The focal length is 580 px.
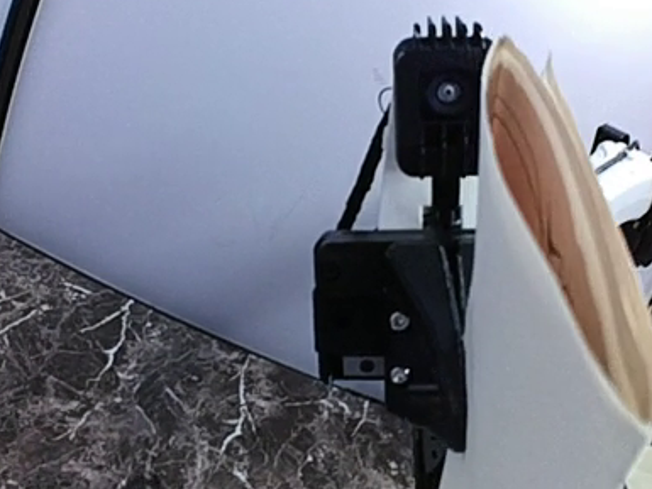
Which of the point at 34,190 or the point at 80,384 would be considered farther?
the point at 34,190

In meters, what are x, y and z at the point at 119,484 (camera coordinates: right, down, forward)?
(-0.186, 0.219, 0.475)

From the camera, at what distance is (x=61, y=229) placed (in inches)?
32.12

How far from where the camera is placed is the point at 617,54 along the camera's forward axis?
0.660 meters

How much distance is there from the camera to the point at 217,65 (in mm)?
718

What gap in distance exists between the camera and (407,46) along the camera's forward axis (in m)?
0.181

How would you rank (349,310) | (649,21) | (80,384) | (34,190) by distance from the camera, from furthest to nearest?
1. (34,190)
2. (649,21)
3. (80,384)
4. (349,310)

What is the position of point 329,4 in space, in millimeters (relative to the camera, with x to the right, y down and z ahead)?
(3, -297, 680)

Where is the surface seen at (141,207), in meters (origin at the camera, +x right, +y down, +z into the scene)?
(-0.259, -0.050, 0.790)

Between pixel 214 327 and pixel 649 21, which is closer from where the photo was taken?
pixel 649 21

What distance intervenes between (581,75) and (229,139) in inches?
18.41

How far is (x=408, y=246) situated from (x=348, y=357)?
5.9 cm

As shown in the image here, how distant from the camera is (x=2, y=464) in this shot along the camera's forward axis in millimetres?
428

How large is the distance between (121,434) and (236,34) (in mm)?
494

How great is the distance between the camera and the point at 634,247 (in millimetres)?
494

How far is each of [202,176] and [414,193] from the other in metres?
0.587

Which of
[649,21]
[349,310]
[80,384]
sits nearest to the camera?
[349,310]

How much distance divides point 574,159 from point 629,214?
1.413 ft

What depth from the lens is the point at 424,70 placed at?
0.603 feet

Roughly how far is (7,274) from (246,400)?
340 mm

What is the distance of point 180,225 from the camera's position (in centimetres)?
79.2

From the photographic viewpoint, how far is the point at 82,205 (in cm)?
80.1

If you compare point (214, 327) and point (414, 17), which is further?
point (214, 327)
